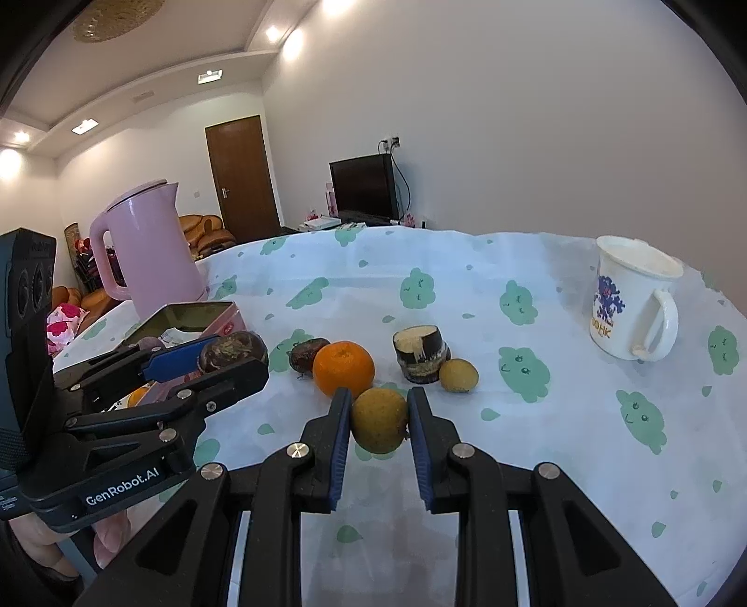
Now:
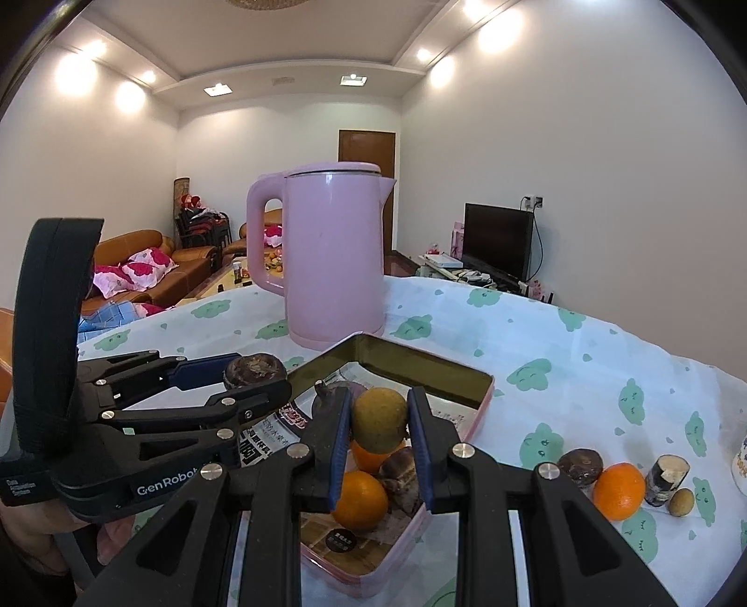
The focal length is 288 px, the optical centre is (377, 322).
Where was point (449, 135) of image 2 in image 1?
[307, 103]
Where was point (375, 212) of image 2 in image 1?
[166, 214]
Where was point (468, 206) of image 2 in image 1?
[332, 165]
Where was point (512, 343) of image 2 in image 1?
[295, 273]
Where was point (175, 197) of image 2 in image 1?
[69, 246]
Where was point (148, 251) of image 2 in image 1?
[59, 309]
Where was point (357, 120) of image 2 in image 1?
[220, 113]
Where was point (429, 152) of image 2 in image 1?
[292, 125]
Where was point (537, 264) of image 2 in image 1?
[406, 199]
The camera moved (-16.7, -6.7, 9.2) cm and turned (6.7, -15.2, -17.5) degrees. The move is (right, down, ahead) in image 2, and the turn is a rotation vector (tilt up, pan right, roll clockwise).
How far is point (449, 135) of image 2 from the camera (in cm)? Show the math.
In image 1: (307, 103)
Lens distortion: too large to triangulate
Depth by eye ≈ 242.0 cm
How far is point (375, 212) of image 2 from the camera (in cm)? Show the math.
In image 1: (166, 214)
Lens distortion: too large to triangulate
Depth by eye ≈ 32.9 cm
